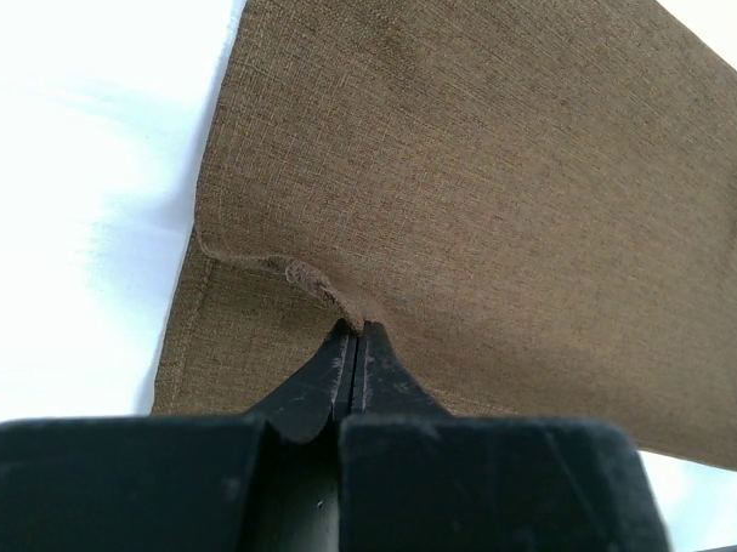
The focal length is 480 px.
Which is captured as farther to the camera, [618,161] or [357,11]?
[618,161]

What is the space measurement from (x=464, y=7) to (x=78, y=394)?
0.691 feet

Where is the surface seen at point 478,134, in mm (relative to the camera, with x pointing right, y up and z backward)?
(51, 66, -218)

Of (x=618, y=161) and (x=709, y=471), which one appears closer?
(x=618, y=161)

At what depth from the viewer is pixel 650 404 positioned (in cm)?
34.8

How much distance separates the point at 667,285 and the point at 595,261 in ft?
0.259

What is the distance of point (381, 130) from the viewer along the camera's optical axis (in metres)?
0.202

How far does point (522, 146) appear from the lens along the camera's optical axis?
230 mm

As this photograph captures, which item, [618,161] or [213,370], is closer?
[213,370]

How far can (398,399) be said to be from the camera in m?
0.084

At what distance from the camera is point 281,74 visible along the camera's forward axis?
0.566 ft

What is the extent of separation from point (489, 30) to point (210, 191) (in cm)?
13.2

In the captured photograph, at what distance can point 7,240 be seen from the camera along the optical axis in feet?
0.499

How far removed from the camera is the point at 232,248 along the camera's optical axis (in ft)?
0.614

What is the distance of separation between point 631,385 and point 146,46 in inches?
13.78

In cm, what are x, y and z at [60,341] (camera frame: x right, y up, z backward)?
(-10.9, -2.3, -16.9)

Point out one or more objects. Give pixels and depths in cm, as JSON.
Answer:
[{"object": "napkin", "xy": [498, 198], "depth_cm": 23.6}]

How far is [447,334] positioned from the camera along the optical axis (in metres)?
0.248
